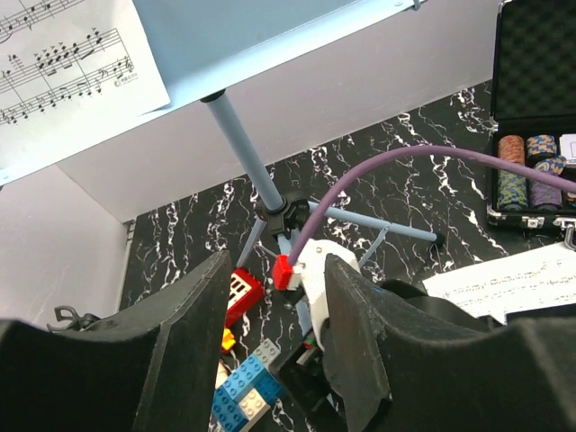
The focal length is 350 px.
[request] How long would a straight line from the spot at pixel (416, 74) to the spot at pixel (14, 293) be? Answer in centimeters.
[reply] 89.9 cm
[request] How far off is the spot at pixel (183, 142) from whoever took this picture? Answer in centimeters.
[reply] 81.9 cm
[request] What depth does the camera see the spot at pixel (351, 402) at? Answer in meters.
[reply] 0.093 m
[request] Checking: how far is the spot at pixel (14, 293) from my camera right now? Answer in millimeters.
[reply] 600 mm
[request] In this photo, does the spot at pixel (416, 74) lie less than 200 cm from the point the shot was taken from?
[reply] yes
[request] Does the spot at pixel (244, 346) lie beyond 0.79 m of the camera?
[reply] no
